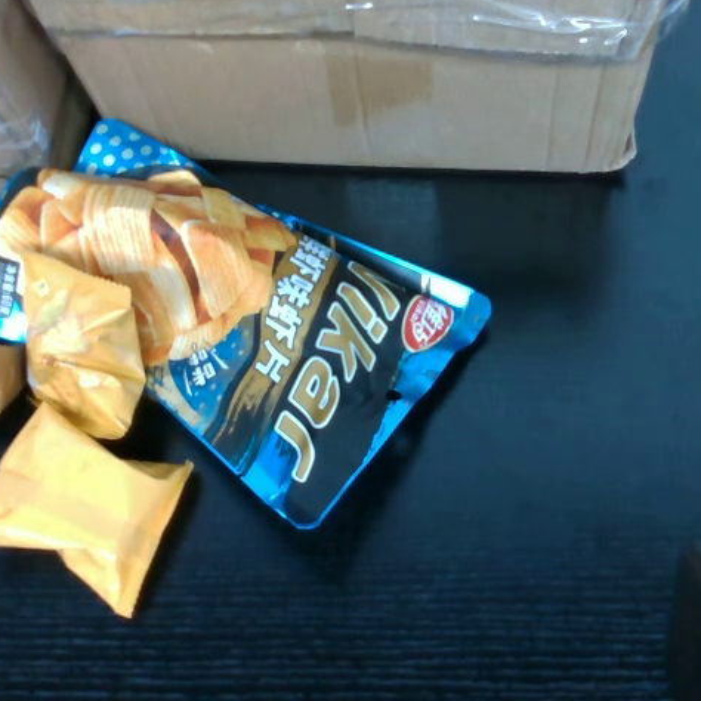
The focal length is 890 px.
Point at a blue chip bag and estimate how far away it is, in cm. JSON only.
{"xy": [293, 339], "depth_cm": 40.1}
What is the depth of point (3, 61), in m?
0.426
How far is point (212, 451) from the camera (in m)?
0.394
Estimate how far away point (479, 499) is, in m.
0.406
